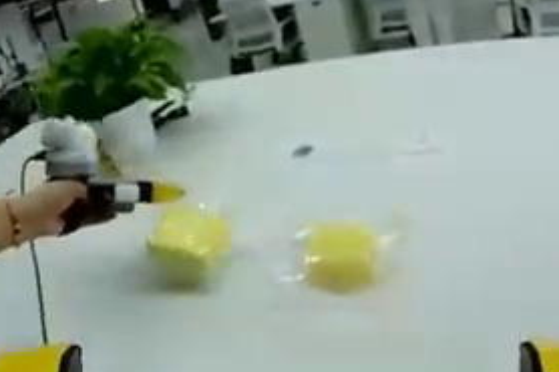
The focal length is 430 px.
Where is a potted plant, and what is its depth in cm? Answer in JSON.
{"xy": [119, 69], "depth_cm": 85.8}
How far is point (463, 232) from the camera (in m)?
0.466
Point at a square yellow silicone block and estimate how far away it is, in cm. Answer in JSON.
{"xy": [342, 250], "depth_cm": 44.3}
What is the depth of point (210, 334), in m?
0.428
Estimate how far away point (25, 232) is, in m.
0.428
